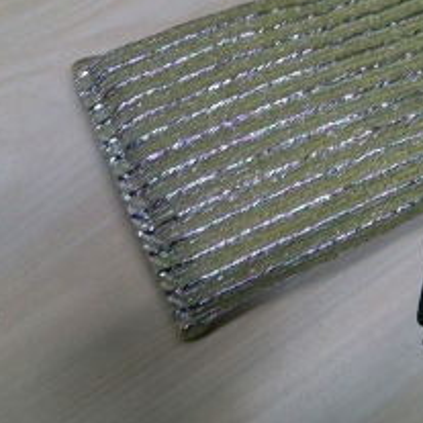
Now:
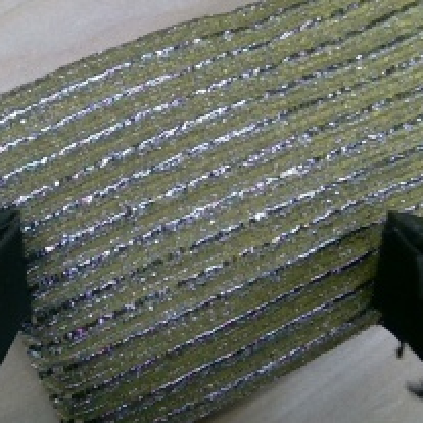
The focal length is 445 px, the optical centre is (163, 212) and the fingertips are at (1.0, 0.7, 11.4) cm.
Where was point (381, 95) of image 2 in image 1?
[410, 48]
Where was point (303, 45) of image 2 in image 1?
[352, 14]
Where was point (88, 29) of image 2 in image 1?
[193, 4]
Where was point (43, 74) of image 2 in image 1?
[162, 30]
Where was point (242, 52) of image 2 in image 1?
[307, 18]
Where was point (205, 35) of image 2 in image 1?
[280, 7]
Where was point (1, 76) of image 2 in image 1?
[127, 35]
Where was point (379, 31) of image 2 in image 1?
[407, 6]
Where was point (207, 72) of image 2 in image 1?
[283, 30]
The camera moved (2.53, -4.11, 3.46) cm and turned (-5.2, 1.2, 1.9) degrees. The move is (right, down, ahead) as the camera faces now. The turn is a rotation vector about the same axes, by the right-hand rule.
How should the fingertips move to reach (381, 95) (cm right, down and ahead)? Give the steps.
In image 1: (410, 48)
Lens distortion: small
Corrected for the turn = (410, 48) rotated by (5.2, -1.2, -1.9) degrees = (401, -6)
Parallax in y = -6 − 95 = -101 px
Pixels from centre = -6 − 212 = -218 px
Depth = (focal length × move down − pixels from centre × move ahead) / parallax = (445 × (-4.11) − (-218) × 3.46) / (-101) = (-1828.95 − (-754.28)) / (-101) = -1074.67 / (-101) = 10.6 cm
Right of the camera = (x − centre x) × depth / focal length = (381 − 163) × 10.6 / 445 = 5.2 cm
Down from the camera = (y − centre y) × depth / focal length = (95 − 212) × 10.6 / 445 = -2.8 cm
Offset = (right, down, depth) − fingertips = (5.2, -2.8, 10.6) − (1.0, 0.7, 11.4) = (4.2, -3.5, -0.8) cm
Is that point where the fingertips would close? no
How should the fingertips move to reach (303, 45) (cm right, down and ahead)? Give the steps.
In image 1: (352, 14)
Lens distortion: small
Corrected for the turn = (352, 14) rotated by (5.2, -1.2, -1.9) degrees = (342, -41)
Parallax in y = -41 − 45 = -86 px
Pixels from centre = -41 − 212 = -253 px
Depth = (focal length × move down − pixels from centre × move ahead) / parallax = (445 × (-4.11) − (-253) × 3.46) / (-86) = (-1828.95 − (-875.38)) / (-86) = -953.57 / (-86) = 11.1 cm
Right of the camera = (x − centre x) × depth / focal length = (303 − 163) × 11.1 / 445 = 3.5 cm
Down from the camera = (y − centre y) × depth / focal length = (45 − 212) × 11.1 / 445 = -4.2 cm
Offset = (right, down, depth) − fingertips = (3.5, -4.2, 11.1) − (1.0, 0.7, 11.4) = (2.5, -4.9, -0.3) cm
Is that point where the fingertips would close? no
